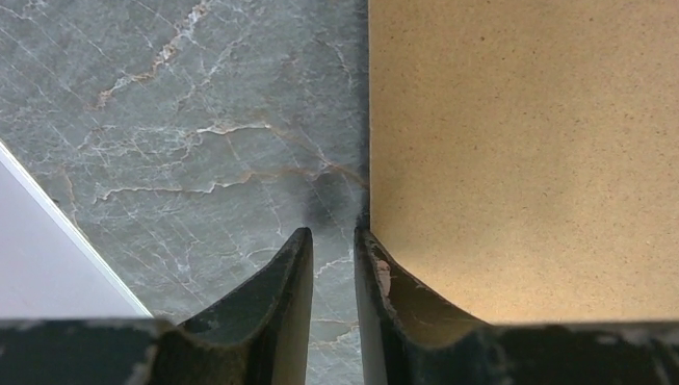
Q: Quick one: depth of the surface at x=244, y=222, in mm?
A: 160
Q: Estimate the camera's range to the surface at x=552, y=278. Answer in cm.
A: 13.7
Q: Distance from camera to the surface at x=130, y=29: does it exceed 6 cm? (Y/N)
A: Y
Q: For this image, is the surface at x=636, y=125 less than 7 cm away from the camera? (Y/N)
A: N
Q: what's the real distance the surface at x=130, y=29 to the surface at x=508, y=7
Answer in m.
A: 0.095
